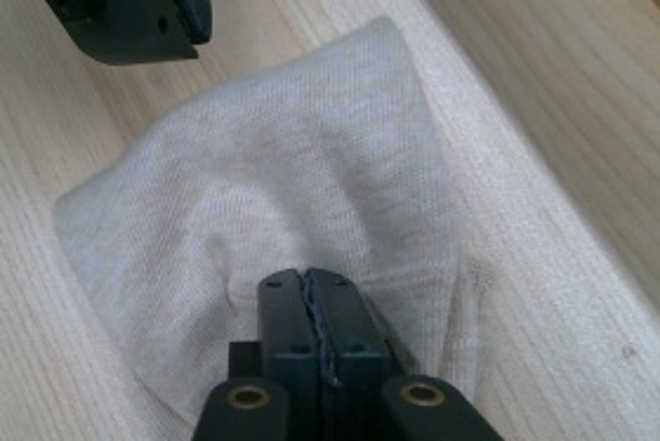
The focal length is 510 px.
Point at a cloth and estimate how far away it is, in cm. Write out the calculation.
Pixel: (286, 175)
Edges: (112, 332), (449, 198)
Size in the image = √((449 − 112)² + (332 − 198)²) = 363 px
True size ≈ 7.2 cm
Distance = focal length × true size ÷ size in the image = 510 × 7.2 ÷ 363 = 10.1 cm
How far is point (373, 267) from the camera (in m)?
0.10
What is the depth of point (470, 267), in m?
0.12
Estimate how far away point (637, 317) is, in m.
0.11
